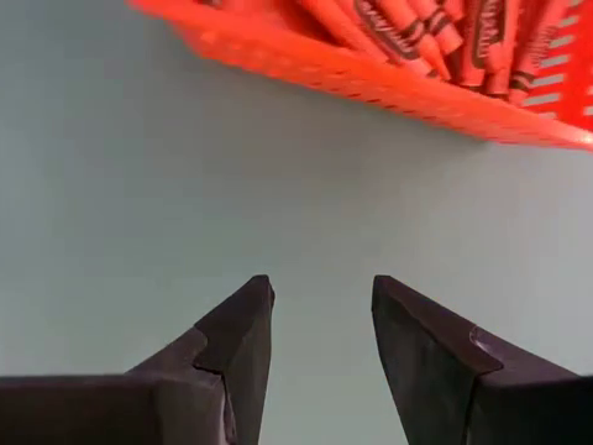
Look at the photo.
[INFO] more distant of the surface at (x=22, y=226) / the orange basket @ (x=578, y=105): the orange basket @ (x=578, y=105)
